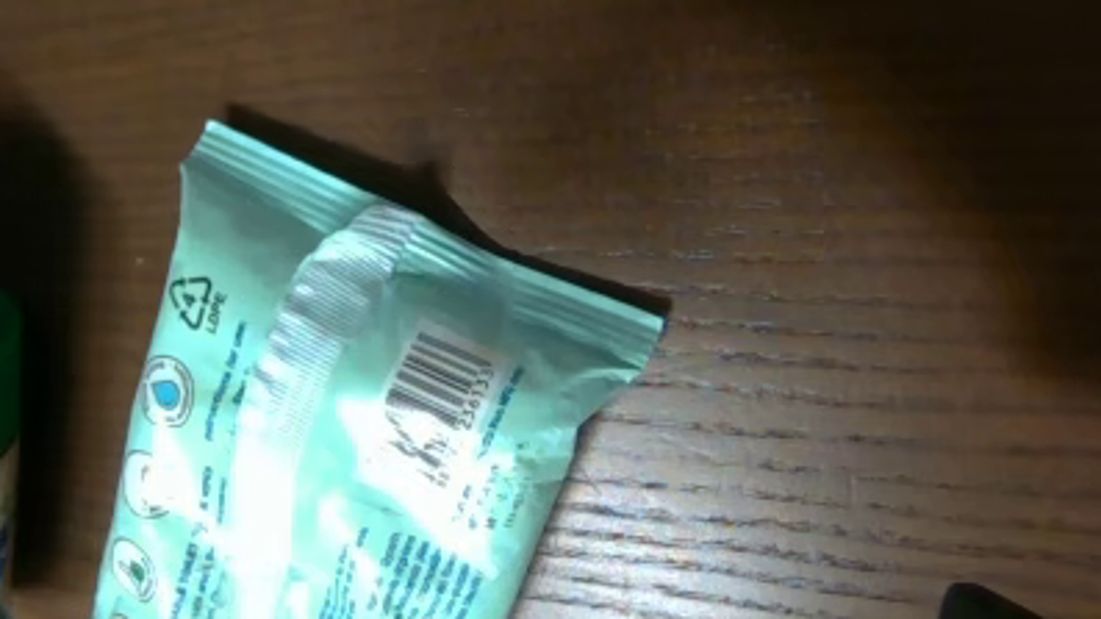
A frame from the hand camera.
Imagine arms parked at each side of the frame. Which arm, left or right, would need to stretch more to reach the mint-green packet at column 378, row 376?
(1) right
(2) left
1
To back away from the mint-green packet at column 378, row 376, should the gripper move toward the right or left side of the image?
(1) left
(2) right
2
